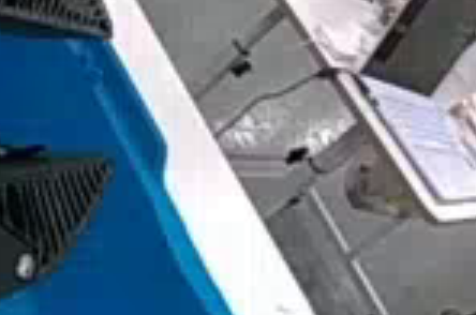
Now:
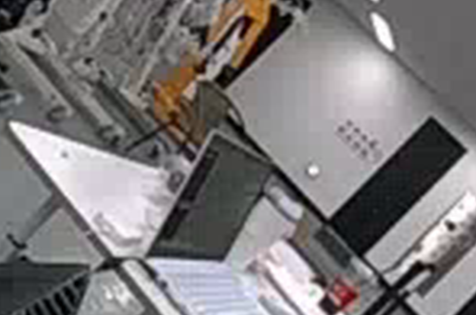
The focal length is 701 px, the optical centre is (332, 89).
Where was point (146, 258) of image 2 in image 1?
[359, 75]
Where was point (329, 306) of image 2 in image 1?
out of view
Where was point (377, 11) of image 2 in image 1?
out of view
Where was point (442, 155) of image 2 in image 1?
out of view
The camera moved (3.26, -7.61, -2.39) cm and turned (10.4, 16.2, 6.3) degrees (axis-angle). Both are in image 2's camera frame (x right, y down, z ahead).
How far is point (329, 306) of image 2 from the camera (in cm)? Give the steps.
Same point in image 1: out of view, so can't triangulate
Estimated depth ≈ 190.6 cm
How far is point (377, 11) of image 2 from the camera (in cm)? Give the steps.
Same point in image 1: out of view, so can't triangulate
Estimated depth ≈ 801.6 cm
